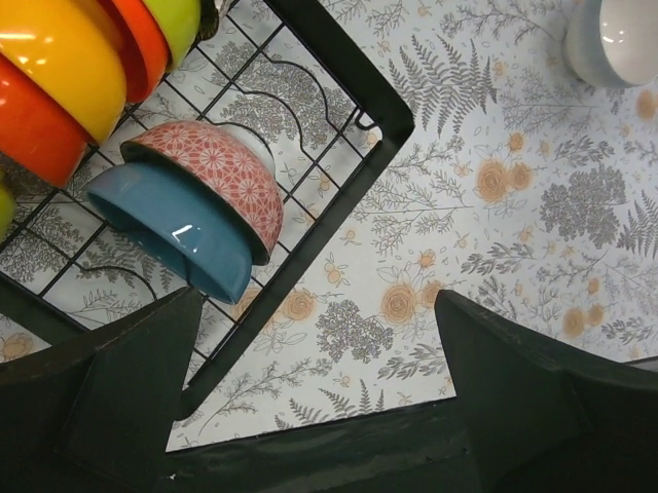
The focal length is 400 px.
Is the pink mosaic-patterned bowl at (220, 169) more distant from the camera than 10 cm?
Yes
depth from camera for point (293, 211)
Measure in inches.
Around 14.1 in
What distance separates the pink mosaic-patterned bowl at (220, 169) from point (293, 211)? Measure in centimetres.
Around 14.4 cm
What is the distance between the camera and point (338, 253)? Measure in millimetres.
Around 377 mm
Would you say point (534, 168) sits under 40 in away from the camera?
Yes
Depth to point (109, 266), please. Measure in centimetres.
Around 30.7 cm
